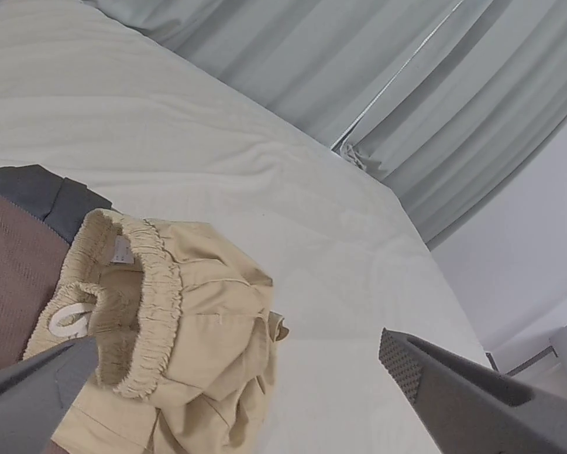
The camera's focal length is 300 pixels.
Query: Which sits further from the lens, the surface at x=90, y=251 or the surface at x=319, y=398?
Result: the surface at x=319, y=398
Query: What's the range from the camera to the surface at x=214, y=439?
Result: approx. 0.220m
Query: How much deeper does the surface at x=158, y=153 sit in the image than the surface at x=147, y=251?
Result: approx. 0.300m
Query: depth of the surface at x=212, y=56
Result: approx. 1.001m
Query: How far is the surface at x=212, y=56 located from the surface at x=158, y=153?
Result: approx. 0.703m
